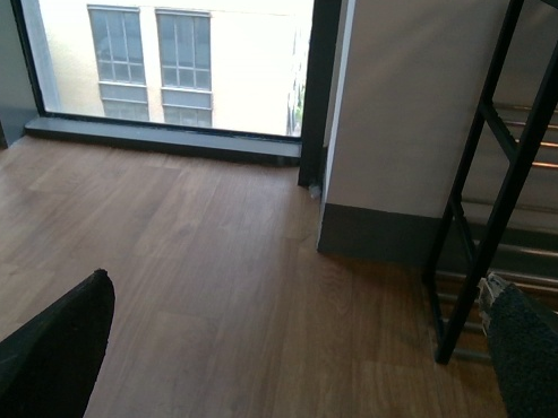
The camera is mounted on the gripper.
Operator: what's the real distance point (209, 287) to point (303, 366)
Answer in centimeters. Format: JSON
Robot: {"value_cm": 22.1}
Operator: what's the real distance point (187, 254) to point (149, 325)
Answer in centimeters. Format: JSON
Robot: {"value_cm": 17.5}
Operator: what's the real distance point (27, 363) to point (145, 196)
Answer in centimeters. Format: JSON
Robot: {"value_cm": 99.2}
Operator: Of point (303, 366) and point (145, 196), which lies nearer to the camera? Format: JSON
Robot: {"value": "point (303, 366)"}
